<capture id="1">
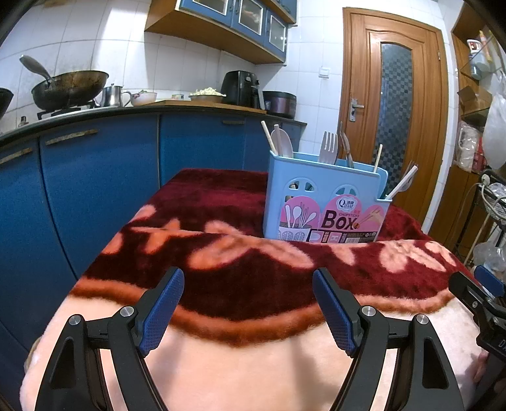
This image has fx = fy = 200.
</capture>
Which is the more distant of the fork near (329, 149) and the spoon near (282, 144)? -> the spoon
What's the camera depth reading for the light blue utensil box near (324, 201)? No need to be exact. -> 24 centimeters
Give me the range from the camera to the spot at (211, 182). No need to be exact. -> 45 centimeters
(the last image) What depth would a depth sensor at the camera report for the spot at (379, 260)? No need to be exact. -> 23 centimeters
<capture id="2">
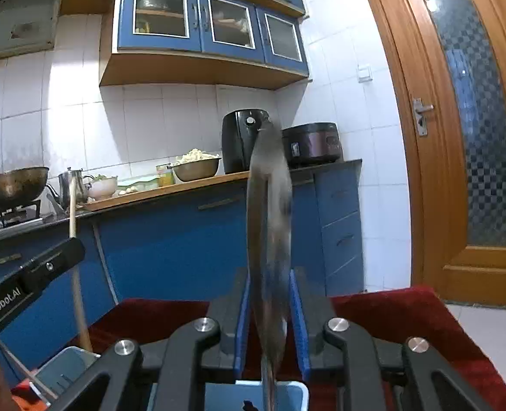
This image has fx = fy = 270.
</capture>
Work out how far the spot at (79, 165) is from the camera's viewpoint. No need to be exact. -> 92 centimeters
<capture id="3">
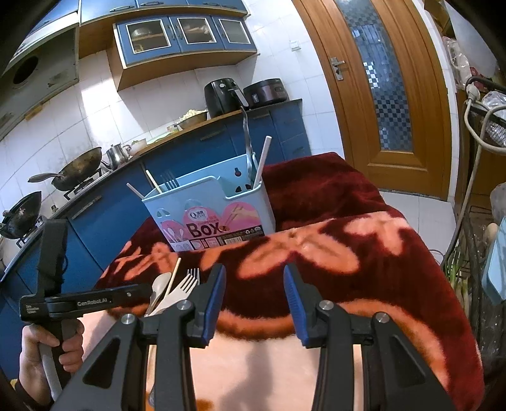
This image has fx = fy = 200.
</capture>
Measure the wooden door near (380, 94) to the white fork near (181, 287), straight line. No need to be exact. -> 145 centimeters
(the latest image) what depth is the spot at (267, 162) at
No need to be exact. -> 116 centimeters
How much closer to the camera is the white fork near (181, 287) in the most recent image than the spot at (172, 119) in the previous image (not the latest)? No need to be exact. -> 98 centimeters
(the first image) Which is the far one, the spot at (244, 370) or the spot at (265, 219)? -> the spot at (265, 219)
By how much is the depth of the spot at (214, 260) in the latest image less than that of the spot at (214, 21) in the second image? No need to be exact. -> 72 centimeters
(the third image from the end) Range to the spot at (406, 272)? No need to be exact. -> 20 centimeters
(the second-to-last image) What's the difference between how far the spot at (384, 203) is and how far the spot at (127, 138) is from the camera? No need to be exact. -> 20 centimeters
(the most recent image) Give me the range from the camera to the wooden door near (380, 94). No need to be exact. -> 87 centimeters
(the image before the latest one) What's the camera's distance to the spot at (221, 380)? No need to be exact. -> 7 centimeters
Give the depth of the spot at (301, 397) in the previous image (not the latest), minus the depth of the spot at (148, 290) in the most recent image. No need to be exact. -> -11 centimeters
